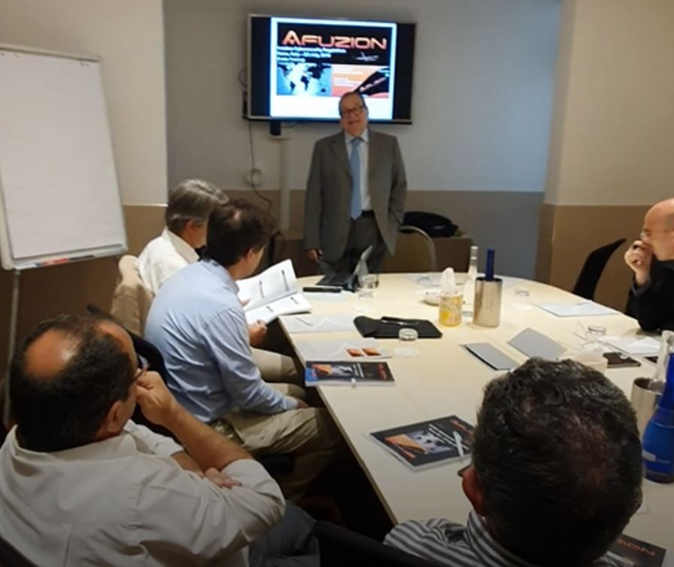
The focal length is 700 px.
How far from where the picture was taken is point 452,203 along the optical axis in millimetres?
5461

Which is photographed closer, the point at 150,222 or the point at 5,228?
the point at 5,228

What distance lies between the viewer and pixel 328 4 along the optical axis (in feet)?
16.2

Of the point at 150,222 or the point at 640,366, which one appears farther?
the point at 150,222

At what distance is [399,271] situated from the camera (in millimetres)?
4137

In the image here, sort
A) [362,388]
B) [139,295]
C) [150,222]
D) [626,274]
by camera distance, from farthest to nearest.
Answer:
[626,274], [150,222], [139,295], [362,388]

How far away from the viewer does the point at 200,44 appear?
4.82 meters

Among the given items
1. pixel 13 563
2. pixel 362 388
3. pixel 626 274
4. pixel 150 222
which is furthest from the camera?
pixel 626 274

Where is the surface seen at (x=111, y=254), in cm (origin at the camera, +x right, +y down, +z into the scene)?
(-112, -14, 345)

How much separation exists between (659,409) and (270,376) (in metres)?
1.59

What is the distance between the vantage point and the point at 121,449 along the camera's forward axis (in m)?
1.16

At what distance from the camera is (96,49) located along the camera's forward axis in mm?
3543

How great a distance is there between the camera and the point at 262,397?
2088mm

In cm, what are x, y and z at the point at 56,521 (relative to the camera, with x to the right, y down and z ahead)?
(-42, 36, 104)

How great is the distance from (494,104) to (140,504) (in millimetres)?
4890

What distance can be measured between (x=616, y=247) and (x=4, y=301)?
3.14 meters

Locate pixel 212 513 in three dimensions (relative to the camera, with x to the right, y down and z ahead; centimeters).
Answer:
(-20, 38, 114)

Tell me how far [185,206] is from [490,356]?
51.9 inches

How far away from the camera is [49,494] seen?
3.48ft

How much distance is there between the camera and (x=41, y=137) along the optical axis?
311 centimetres

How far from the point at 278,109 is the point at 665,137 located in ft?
8.57

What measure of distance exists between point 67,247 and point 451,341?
1.88 meters

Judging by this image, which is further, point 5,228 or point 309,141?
point 309,141
